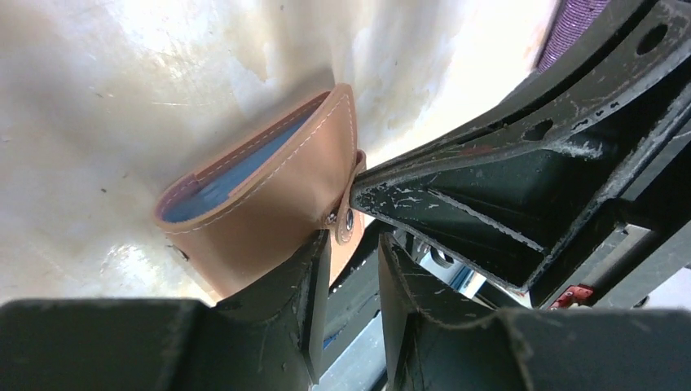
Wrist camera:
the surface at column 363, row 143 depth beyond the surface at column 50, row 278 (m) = 0.08
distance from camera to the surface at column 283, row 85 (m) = 0.12
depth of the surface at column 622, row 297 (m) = 0.11
